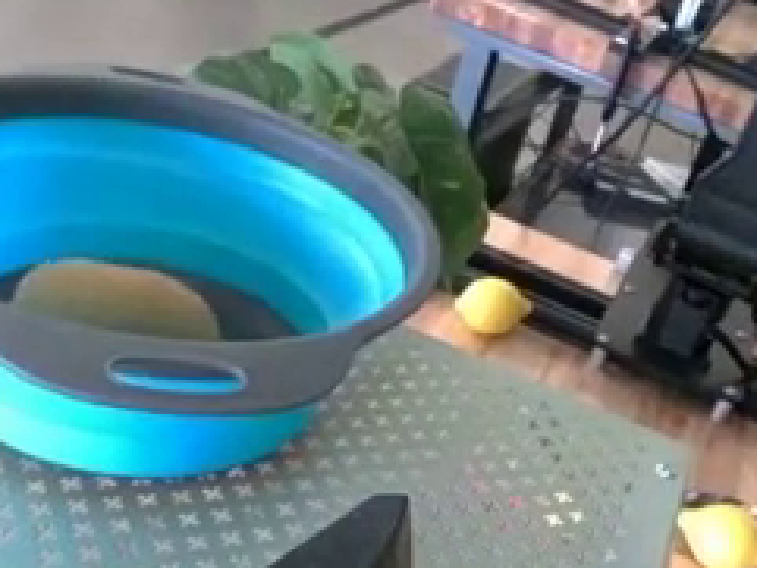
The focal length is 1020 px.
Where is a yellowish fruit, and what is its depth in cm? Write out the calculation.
Location: (130, 299)
Opposite edges: (19, 282), (211, 312)
Apparent size = √((211 − 19)² + (312 − 282)²) = 194 px
Actual size ≈ 7.3 cm
Depth = focal length × actual size / apparent size = 1020 × 7.3 / 194 = 38.4 cm
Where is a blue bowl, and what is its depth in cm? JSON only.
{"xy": [120, 167], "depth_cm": 42.0}
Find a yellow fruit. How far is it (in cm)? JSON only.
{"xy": [491, 302], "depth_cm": 77.9}
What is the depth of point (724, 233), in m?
0.76
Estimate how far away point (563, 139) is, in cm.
273.7
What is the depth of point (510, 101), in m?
2.18
